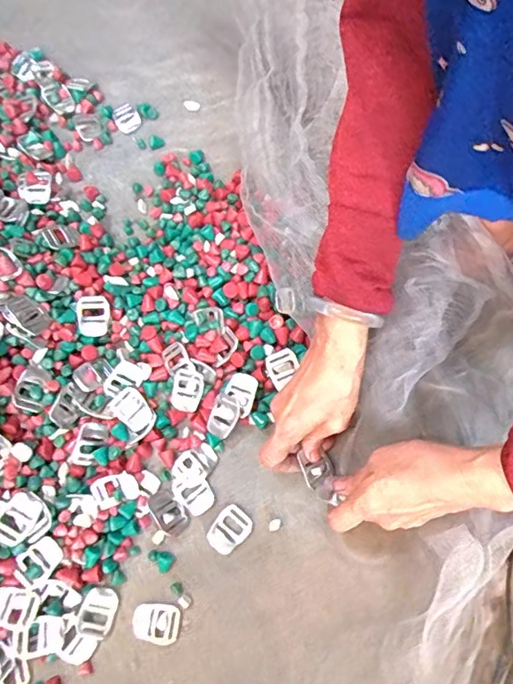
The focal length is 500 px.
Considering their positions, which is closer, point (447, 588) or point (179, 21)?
point (447, 588)

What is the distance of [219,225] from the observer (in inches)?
20.44

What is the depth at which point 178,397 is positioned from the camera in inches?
18.66

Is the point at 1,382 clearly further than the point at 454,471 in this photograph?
Yes

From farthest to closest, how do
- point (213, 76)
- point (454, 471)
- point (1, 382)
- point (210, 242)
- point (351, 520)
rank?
1. point (213, 76)
2. point (210, 242)
3. point (1, 382)
4. point (351, 520)
5. point (454, 471)

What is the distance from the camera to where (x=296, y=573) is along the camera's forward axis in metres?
0.43

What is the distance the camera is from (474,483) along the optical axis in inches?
13.11

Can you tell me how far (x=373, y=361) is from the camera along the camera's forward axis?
16.14 inches

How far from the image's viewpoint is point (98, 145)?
577 millimetres

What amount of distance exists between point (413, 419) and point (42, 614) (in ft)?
1.14

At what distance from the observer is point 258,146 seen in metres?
0.47

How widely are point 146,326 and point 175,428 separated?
0.340 ft

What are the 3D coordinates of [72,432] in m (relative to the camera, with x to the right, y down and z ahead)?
(-0.171, 0.084, 0.465)

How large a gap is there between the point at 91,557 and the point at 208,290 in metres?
0.26

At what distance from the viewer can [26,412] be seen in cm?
45.2

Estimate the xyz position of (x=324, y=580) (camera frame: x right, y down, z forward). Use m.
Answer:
(0.058, 0.204, 0.427)

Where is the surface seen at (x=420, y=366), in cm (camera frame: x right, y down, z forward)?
(12.1, 1.8, 37.2)

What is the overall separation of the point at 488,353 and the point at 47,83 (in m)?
0.56

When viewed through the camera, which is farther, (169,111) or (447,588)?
(169,111)

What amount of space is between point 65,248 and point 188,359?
0.17 m

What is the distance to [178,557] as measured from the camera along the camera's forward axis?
1.451 feet

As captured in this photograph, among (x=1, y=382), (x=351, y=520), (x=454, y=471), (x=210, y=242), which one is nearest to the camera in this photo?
(x=454, y=471)

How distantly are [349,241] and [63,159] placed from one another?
1.226 ft
